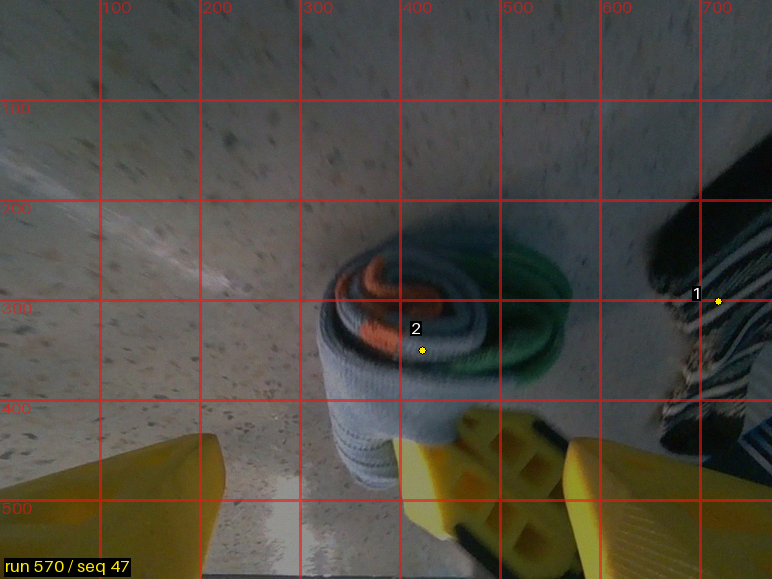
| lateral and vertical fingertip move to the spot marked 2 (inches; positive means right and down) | (0.3, -0.1) |
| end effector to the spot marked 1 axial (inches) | 6.7 |
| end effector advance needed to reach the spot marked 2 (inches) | 1.4 |
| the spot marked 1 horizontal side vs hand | right |
